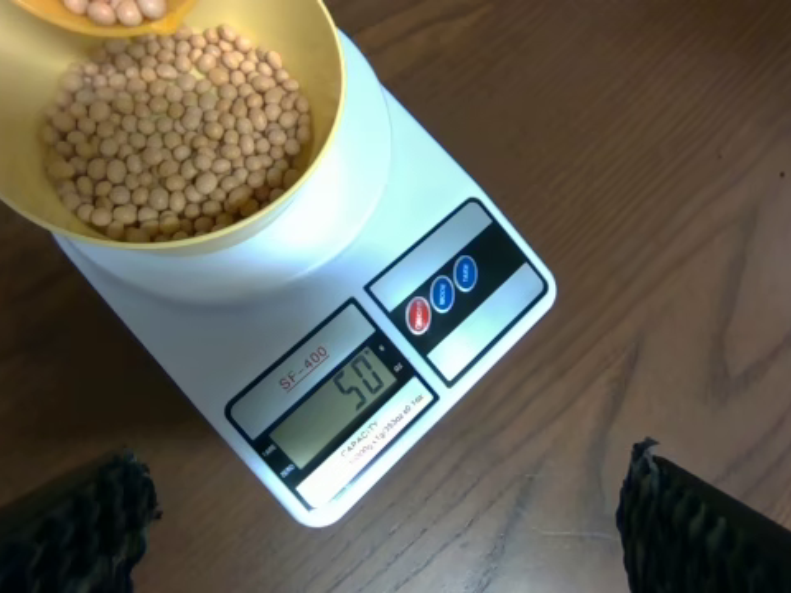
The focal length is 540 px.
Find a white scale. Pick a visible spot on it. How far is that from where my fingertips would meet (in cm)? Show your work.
Where the fingertips would meet: at (387, 487), depth ≈ 9.5 cm
White scale: at (327, 330), depth ≈ 21.7 cm
Ahead = object depth - fingertip depth = 21.7 - 9.5 = 12.2 cm
Right of the fingertips ≈ -2.6 cm
Down from the fingertips ≈ -2.1 cm
Total distance = √(ahead² + right² + down²) = √(12.2² + (-2.6)² + (-2.1)²) = 12.6 cm
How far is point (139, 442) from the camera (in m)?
0.214
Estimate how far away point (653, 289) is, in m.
0.272
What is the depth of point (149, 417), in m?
0.217
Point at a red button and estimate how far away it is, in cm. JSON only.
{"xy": [417, 310], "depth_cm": 22.8}
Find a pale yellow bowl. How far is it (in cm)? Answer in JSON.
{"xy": [12, 51], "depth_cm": 17.0}
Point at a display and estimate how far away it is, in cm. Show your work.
Pixel: (360, 384)
Edges: (284, 450), (382, 362)
Size in the image = √((382 - 284)² + (450 - 362)²) = 132 px
Actual size ≈ 5.1 cm
Distance from the camera = focal length · actual size / size in the image = 540 · 5.1 / 132 = 20.9 cm
